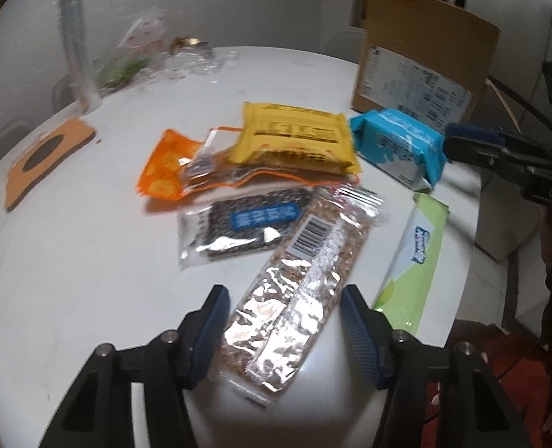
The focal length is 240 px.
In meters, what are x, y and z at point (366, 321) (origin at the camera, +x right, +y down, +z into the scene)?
(0.036, 0.039, 0.086)

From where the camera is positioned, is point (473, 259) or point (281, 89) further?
point (473, 259)

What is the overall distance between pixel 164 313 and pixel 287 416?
87 mm

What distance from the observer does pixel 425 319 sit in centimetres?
11.9

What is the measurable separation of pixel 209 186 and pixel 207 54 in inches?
18.06

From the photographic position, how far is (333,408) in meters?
0.090

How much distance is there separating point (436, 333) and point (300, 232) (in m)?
0.110

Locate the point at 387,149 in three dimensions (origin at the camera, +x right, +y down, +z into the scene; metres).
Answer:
(0.098, -0.066, 0.188)

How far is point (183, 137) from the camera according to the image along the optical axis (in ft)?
0.648

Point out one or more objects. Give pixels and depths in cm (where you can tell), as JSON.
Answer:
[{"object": "yellow packet", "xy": [294, 139], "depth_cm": 17.6}, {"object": "orange packet", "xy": [165, 170], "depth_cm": 17.3}, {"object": "dark seed bar", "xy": [243, 225], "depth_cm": 15.1}, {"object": "clear-wrapped grain bar", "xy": [298, 287]}, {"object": "white table", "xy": [90, 236], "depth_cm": 15.1}]

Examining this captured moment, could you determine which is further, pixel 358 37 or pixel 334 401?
pixel 358 37

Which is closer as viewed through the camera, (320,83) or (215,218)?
(215,218)

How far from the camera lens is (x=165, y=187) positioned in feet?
0.537

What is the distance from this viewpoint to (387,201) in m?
0.181

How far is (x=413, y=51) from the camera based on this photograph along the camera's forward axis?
177mm

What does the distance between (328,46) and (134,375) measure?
4.357 feet

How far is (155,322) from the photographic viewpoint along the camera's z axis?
0.116 m

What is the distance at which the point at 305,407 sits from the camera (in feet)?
0.298
